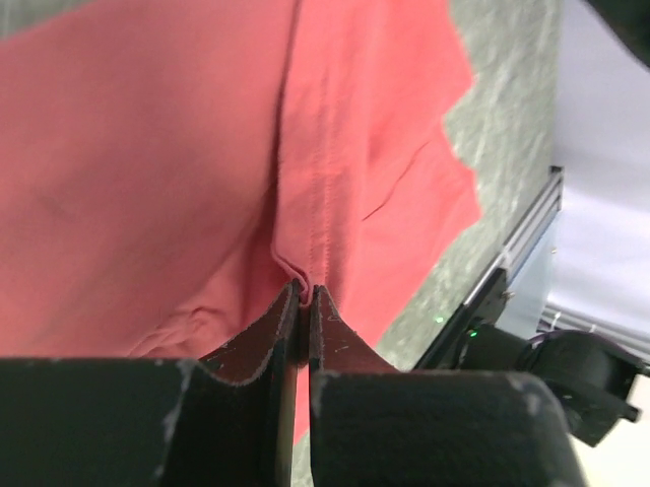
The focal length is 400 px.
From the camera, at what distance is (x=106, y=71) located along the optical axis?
12.2cm

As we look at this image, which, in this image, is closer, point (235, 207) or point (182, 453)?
point (182, 453)

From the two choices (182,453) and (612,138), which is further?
(612,138)

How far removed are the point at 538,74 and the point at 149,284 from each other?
426mm

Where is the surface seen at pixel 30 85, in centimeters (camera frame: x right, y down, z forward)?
(-8.3, -4.6, 11.2)

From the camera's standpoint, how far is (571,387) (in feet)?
1.085

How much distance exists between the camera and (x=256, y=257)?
175 millimetres

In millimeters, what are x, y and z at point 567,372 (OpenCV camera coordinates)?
(211, 110, 341)

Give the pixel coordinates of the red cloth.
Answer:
(303,273)

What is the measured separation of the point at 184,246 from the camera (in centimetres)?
15.3

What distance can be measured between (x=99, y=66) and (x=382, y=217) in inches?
6.97

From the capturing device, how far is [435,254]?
1.040ft

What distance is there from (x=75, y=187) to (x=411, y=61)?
170 mm

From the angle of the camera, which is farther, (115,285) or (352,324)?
(352,324)

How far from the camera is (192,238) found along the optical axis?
6.06 inches

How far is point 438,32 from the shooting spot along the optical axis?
0.219 m

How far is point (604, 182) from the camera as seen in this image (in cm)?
50.8

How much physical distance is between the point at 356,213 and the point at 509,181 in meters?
0.299
